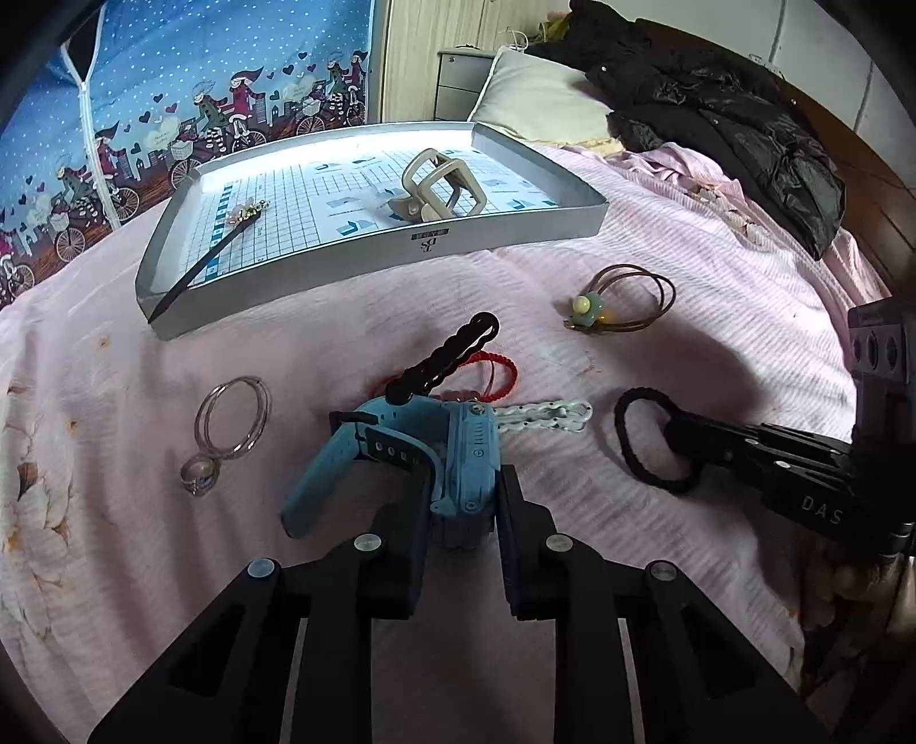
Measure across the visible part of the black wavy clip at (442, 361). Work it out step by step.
Physical span ≈ 6.1 cm
Endpoints: (388, 402), (497, 320)
Span in pixels = √((497 - 388)² + (402 - 320)²) = 136 px
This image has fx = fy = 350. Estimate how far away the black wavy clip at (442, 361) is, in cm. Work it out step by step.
Distance from the camera = focal length · physical span / span in pixels = 350 · 6.1 / 136 = 15.7 cm
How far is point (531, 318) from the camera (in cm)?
20.2
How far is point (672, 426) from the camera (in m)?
0.150
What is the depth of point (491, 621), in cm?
10.2
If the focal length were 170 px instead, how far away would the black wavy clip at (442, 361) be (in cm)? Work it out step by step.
Distance from the camera = focal length · physical span / span in pixels = 170 · 6.1 / 136 = 7.6 cm
